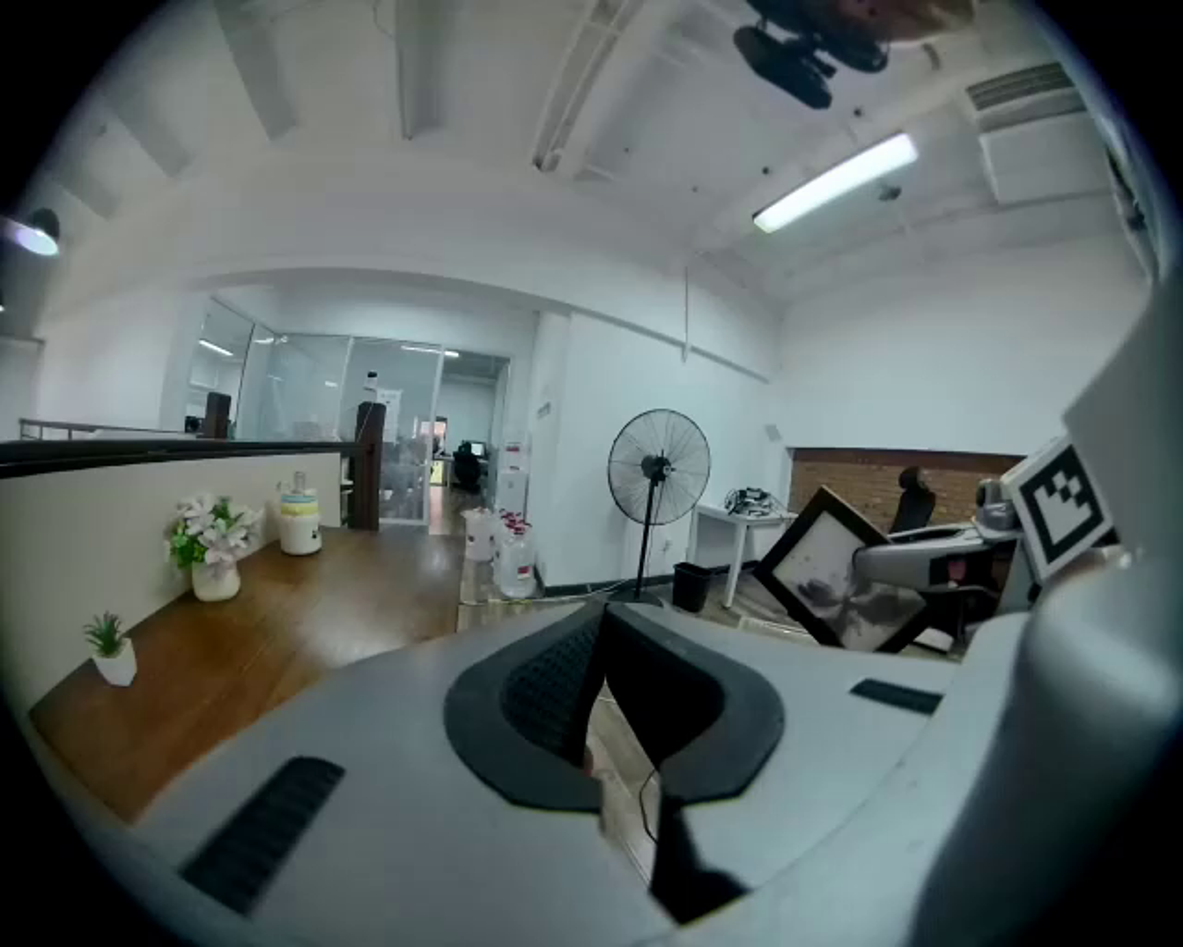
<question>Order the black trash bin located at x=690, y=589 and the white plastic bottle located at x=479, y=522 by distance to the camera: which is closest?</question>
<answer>black trash bin</answer>
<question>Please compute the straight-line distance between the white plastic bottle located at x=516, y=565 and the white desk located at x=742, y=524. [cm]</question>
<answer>166.2</answer>
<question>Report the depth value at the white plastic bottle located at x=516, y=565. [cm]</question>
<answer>190.2</answer>
